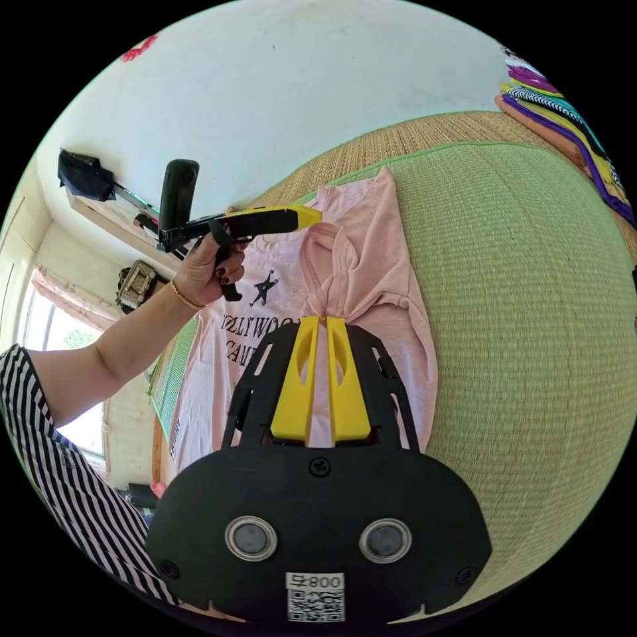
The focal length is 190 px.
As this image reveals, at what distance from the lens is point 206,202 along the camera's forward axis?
637 millimetres

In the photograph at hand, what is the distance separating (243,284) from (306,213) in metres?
0.220

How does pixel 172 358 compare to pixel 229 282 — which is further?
pixel 172 358

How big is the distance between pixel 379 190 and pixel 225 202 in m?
0.733

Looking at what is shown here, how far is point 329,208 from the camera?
0.270 m

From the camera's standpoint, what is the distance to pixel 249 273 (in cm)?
35.0

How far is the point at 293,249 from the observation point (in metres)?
0.281

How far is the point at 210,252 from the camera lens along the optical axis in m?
0.171

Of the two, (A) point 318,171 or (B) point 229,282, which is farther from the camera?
(A) point 318,171

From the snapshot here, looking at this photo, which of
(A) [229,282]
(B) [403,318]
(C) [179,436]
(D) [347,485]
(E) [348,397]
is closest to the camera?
(D) [347,485]

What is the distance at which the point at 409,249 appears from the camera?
164 millimetres

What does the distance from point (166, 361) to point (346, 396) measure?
79.1 centimetres

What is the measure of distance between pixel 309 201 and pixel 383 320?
0.299m

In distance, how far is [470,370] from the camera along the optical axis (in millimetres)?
100

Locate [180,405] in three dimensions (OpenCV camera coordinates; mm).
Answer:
(-341, 200, 346)

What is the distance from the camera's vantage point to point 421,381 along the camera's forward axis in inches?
4.56

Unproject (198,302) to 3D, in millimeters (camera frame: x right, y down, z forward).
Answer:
(-159, -25, 209)

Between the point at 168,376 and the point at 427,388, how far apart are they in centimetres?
70.4

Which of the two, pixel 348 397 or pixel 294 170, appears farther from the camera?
pixel 294 170

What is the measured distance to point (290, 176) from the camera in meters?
0.478

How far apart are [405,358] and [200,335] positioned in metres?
0.451

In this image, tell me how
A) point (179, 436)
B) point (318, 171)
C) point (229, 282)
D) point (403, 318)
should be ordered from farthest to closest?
point (318, 171) > point (179, 436) > point (229, 282) > point (403, 318)

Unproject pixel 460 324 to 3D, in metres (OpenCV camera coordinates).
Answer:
(0.104, 0.002, 0.116)
